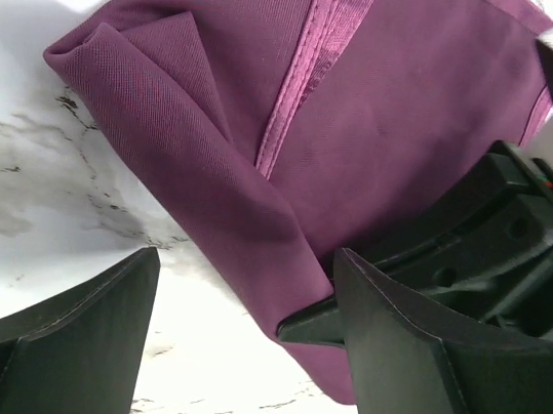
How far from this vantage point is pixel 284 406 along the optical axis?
27.5 centimetres

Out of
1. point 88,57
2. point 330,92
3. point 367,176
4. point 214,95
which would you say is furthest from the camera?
point 367,176

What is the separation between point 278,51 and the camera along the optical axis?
0.138 meters

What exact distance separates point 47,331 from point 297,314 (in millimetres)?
129

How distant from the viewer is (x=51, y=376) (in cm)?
7.3

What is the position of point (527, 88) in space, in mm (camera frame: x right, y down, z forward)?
(134, -63, 218)

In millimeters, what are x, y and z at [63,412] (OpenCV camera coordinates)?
(-43, 41, 78)

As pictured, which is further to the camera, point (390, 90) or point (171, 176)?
point (390, 90)

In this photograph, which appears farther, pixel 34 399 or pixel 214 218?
pixel 214 218

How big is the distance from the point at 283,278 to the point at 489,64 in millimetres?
144

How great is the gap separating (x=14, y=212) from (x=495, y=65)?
0.216 metres

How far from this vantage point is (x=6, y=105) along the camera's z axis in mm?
110

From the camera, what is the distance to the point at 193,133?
125mm

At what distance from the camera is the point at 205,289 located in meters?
0.183

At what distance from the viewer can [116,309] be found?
0.347 feet

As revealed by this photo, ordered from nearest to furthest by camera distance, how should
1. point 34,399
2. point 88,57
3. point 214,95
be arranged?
point 34,399
point 88,57
point 214,95

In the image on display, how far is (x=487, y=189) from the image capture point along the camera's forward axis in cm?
16.3

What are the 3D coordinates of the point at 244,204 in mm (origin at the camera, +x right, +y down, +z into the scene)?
(-12, -1, 146)

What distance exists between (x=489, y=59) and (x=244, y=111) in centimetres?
13.0

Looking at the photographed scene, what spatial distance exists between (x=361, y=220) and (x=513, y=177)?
2.82 inches

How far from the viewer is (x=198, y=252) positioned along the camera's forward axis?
0.170 metres

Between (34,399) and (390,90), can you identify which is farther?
(390,90)

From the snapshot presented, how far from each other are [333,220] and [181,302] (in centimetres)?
8.2
